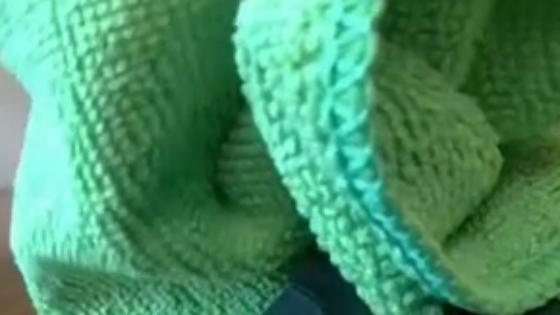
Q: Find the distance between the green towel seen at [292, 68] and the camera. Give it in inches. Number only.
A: 2.7
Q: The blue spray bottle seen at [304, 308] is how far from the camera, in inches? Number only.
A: Not in the image
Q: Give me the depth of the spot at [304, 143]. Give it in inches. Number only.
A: 2.7
